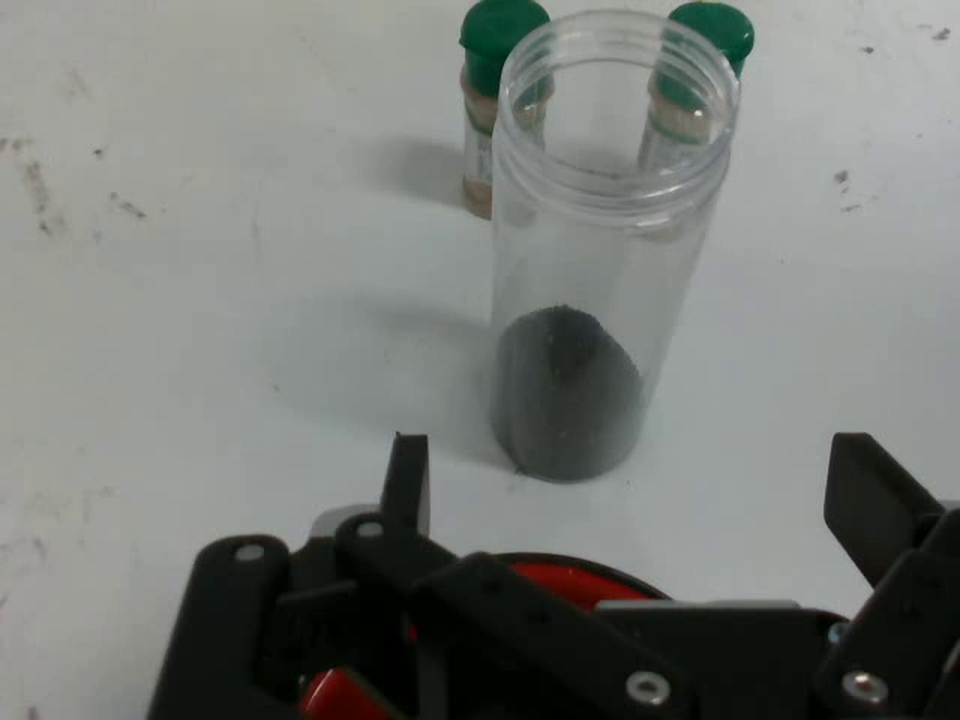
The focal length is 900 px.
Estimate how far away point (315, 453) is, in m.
0.375
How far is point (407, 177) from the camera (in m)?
0.454
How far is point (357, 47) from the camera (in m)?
0.502
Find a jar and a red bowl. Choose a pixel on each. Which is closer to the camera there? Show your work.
Jar: at (615, 255), depth ≈ 24.8 cm
Red bowl: at (585, 579), depth ≈ 28.7 cm
Compare the depths: 24.8 < 28.7
Closer to the camera: jar
